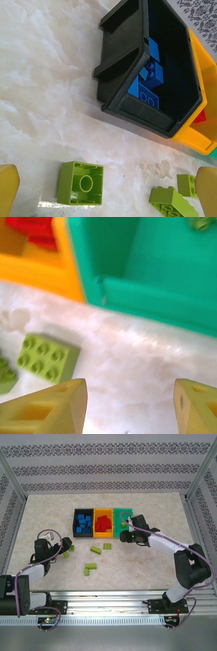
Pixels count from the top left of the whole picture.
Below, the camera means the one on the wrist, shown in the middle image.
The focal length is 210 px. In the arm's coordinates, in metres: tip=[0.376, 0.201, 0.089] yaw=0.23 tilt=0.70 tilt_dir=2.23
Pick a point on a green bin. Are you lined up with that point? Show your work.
Green bin: at (172, 308)
Where the gripper would land, going straight down: (162, 370)
Error right in the image: about 0.015 m
Error up in the image: about 0.043 m
Image right, in the arm's axes = (cos(yaw), sin(yaw)) = (cos(0.23), sin(0.23)) = (0.974, 0.228)
Image up, in the arm's axes = (-sin(yaw), cos(yaw)) = (-0.228, 0.974)
Move = error right * image right + error up * image up = 0.015 * (0.974, 0.228) + 0.043 * (-0.228, 0.974) = (0.005, 0.045) m
New position = tip + move = (0.376, 0.201) + (0.005, 0.045) = (0.381, 0.246) m
Length of the move = sqrt(0.005^2 + 0.045^2) = 0.045 m
Lined up (within 0.02 m)? 0.045 >= 0.02, so no
